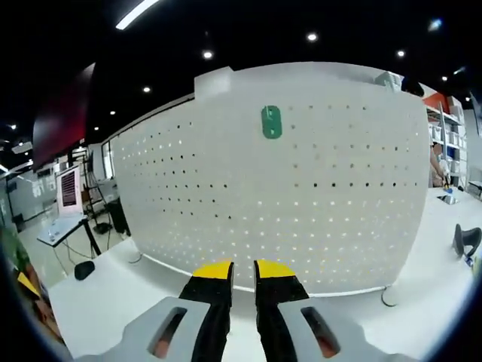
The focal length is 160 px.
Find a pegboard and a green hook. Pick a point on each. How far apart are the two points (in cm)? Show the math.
Pegboard: pixel (301, 204), depth ≈ 20.8 cm
Green hook: pixel (271, 121), depth ≈ 19.3 cm
Difference across the image ≈ 11.7 cm
Depth difference = 20.8 - 19.3 = 1.5 cm
Straight-line distance = √(difference across the image² + depth difference²) = √(11.7² + 1.5²) = 11.8 cm
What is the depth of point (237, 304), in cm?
25.2
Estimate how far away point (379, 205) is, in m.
0.168
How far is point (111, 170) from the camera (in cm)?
436.8
